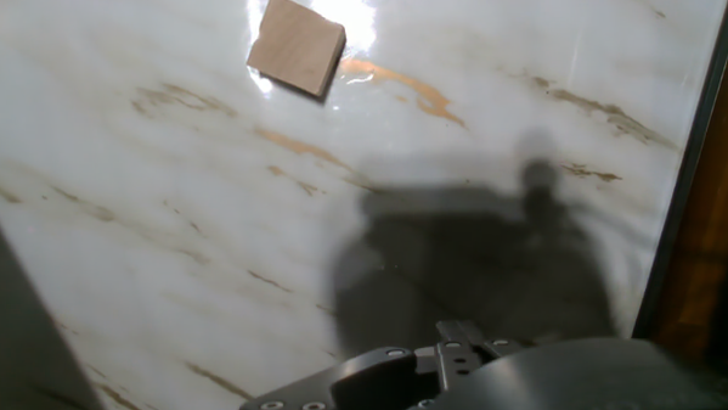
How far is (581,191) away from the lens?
1.392 feet

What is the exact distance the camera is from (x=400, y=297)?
1.432 feet

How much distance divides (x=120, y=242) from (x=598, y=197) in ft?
1.210

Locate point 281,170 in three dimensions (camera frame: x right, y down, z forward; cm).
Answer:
(-6.3, -2.6, 41.5)

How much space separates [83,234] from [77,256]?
1.8cm

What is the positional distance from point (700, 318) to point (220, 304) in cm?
36.9

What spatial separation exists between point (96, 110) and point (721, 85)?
0.456 metres

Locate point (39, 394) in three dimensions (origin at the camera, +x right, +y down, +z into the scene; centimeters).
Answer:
(-26.3, 15.4, 44.5)

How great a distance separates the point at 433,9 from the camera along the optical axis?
0.396 m

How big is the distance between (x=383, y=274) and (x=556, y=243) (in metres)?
0.137

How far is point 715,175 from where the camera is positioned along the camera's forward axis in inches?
15.99

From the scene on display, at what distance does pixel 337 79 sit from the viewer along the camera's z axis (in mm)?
404

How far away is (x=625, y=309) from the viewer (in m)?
0.444

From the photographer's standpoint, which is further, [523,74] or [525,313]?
[525,313]

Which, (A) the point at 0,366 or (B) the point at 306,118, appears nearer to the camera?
(B) the point at 306,118

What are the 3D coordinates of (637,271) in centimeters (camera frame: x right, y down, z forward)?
(21.7, 5.3, 43.8)

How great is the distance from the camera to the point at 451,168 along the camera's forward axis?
41.8 cm

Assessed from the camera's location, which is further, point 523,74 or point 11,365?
point 11,365

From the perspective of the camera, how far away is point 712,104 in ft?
1.337

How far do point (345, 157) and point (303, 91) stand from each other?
57 mm

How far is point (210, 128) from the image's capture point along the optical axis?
40.8 cm
